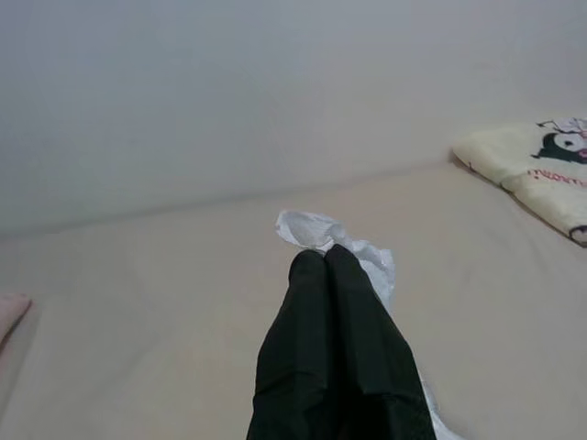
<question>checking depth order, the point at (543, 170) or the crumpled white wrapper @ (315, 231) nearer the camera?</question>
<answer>crumpled white wrapper @ (315, 231)</answer>
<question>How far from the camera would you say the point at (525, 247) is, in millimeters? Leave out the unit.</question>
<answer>672</answer>
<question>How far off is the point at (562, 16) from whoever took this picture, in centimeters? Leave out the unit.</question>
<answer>84.8</answer>
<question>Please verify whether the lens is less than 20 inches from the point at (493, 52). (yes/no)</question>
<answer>no</answer>
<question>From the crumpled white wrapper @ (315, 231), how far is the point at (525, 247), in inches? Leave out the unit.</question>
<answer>27.2</answer>
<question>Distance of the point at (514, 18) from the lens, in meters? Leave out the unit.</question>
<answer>0.825</answer>
